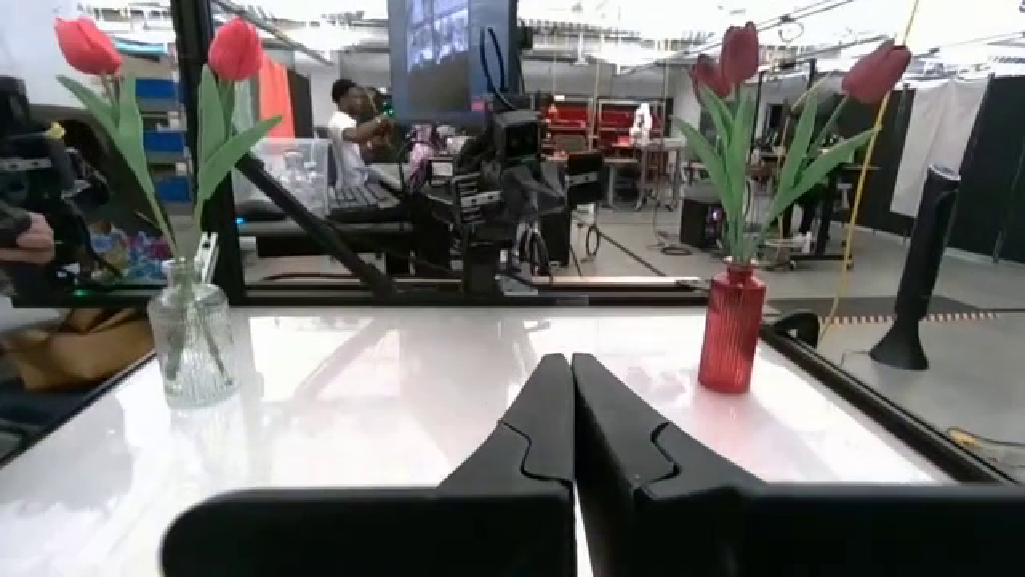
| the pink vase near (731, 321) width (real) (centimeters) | 5 |
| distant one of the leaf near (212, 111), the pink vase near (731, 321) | pink vase |
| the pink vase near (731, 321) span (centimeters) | 13 |
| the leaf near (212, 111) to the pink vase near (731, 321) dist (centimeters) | 50 |
